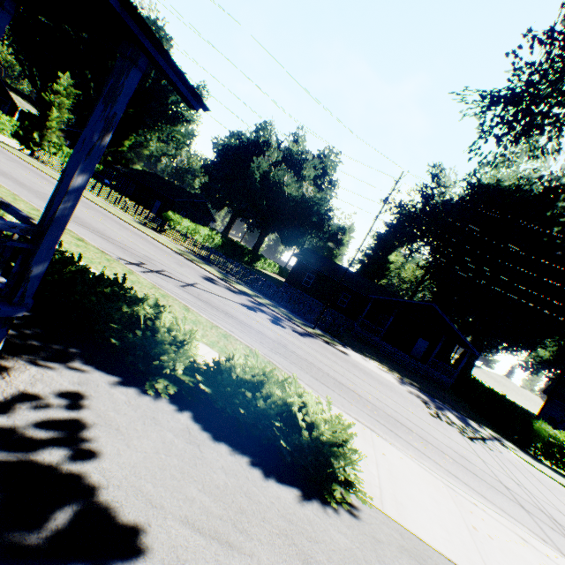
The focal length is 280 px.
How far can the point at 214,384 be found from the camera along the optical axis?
5582mm

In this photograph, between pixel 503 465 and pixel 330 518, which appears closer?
pixel 330 518

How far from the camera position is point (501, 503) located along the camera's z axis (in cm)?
839

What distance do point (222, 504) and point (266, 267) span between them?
52.7 metres

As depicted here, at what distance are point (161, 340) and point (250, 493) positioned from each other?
9.59 ft

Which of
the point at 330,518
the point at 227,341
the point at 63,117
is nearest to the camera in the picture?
the point at 330,518

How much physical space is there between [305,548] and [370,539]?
140 cm

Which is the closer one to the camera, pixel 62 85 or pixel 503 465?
pixel 503 465

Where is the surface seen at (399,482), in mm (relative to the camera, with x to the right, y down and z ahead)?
(2649, 4529, 6398)

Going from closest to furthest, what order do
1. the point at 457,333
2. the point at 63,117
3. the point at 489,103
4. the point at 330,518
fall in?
the point at 330,518 < the point at 489,103 < the point at 457,333 < the point at 63,117

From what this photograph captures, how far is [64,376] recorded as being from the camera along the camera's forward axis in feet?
14.1

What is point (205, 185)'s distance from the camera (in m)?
68.0

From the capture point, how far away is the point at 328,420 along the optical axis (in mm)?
5758

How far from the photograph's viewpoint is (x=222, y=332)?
9.49 m

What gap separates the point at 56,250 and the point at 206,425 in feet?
18.1

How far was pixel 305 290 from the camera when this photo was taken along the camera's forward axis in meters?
35.5

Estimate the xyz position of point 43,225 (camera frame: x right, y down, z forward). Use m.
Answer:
(-2.89, -0.69, 3.42)

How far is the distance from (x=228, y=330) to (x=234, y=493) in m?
6.63

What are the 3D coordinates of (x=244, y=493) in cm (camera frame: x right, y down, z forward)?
(-53, 300, 401)

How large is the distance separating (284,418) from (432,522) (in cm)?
370

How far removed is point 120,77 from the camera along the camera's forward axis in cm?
328

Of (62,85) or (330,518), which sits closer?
(330,518)

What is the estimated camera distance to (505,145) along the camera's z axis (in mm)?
12219
